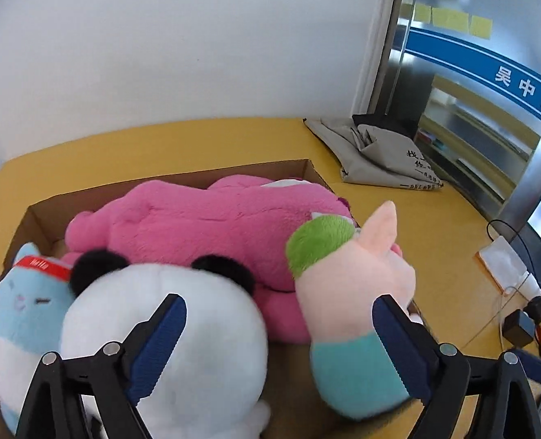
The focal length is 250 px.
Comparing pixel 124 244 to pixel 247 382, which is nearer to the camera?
pixel 247 382

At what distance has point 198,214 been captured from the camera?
9.48 inches

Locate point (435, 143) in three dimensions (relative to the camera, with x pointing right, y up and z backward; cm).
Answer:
(54.6, 25.9, -67.9)

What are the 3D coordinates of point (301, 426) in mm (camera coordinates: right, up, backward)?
(28, -201, -180)

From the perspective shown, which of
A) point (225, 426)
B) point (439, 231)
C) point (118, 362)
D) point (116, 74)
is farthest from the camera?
point (116, 74)

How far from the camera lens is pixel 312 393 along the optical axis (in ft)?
0.681

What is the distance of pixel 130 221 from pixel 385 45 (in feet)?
3.136

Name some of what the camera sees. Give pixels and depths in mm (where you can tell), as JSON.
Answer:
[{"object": "large pink bear", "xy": [217, 222], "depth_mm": 243}, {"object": "light blue cat", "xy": [26, 312]}, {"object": "pig", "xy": [356, 312], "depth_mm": 165}, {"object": "panda", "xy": [218, 345], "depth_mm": 133}]

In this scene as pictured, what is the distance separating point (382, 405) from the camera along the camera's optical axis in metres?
0.141

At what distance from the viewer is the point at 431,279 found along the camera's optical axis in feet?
1.122

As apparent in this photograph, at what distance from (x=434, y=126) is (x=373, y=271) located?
0.762m

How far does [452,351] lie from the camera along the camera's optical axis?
6.1 centimetres

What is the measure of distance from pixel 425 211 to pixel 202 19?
75.3 cm

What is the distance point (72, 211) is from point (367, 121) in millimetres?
798

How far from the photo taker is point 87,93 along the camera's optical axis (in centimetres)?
52.2

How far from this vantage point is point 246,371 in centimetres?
13.9

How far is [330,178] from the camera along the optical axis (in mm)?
527

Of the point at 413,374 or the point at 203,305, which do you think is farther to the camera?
the point at 203,305
